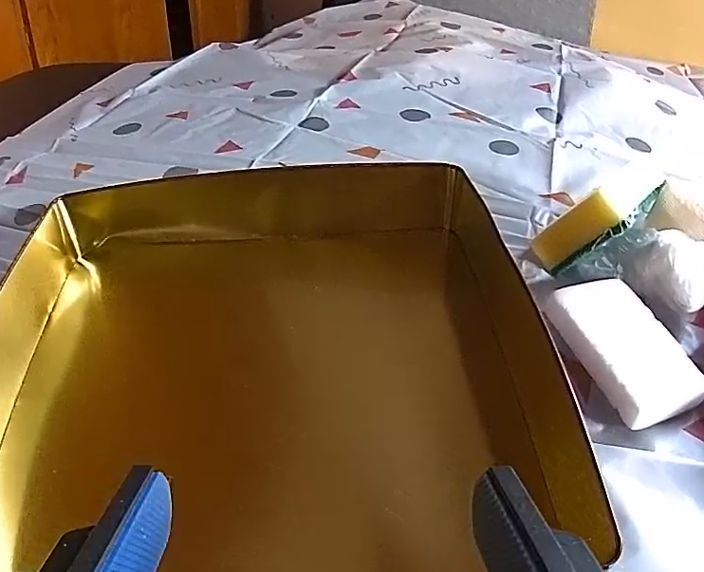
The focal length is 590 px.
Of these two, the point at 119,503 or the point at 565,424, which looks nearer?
the point at 119,503

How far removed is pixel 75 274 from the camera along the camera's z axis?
0.371 m

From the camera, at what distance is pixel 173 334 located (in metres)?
0.324

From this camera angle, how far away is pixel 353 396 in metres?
0.293

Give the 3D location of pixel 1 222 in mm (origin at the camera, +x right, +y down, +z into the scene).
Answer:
(-294, -57, 428)

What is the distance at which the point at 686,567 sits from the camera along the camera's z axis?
0.210 meters

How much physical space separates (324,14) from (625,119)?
0.535m

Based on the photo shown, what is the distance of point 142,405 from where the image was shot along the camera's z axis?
0.283 metres

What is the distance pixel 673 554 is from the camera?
216 mm

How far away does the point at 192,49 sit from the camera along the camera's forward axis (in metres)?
1.210

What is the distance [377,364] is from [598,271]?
15.8 centimetres

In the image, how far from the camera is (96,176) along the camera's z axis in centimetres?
47.7

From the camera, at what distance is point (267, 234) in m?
0.394

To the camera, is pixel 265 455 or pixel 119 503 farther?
pixel 265 455

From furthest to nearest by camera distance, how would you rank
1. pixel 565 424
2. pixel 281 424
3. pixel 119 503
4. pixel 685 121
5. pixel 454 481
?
pixel 685 121, pixel 281 424, pixel 454 481, pixel 565 424, pixel 119 503

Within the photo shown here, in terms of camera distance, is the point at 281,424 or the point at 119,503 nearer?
the point at 119,503

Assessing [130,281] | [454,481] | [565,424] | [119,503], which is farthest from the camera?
[130,281]

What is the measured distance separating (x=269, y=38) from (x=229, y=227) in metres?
0.598

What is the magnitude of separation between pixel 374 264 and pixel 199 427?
6.17 inches

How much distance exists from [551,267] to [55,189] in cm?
41.0

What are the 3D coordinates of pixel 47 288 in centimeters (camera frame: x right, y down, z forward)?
(-19.3, 0.0, 33.8)

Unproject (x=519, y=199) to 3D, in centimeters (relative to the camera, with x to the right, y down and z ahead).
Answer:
(12.7, -6.6, 42.9)

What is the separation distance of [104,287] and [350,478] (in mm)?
210
